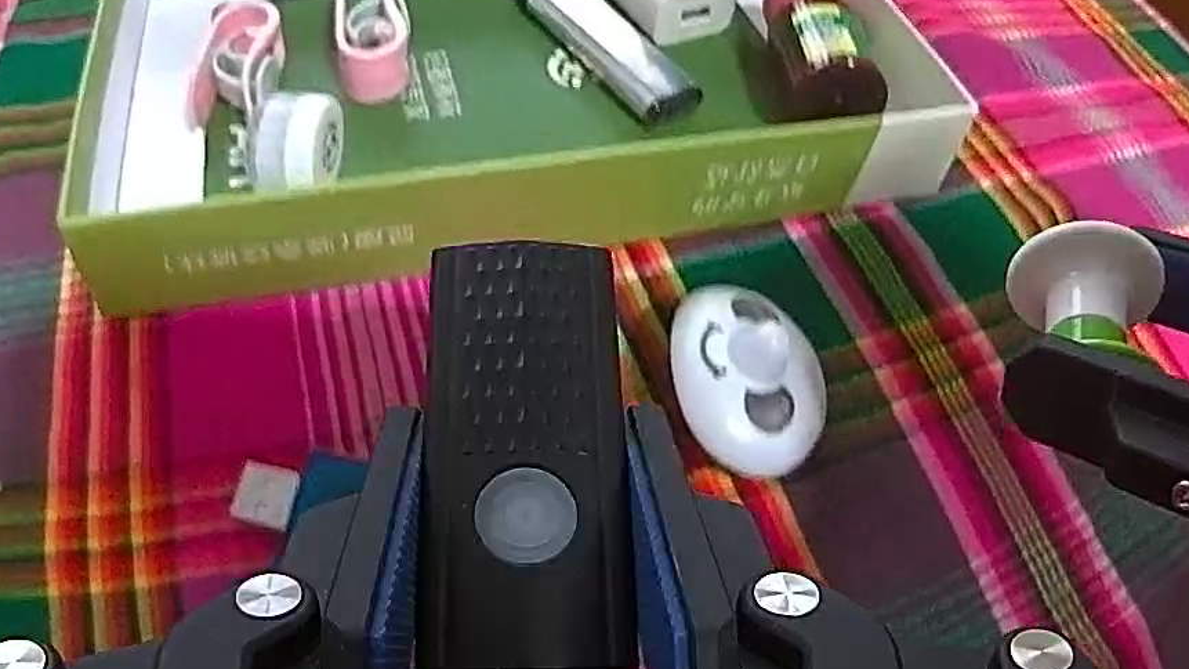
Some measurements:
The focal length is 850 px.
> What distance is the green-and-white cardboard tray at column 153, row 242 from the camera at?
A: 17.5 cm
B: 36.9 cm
A
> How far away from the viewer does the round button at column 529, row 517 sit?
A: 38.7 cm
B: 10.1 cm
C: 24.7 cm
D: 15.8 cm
B
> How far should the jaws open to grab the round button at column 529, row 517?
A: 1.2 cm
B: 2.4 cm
A
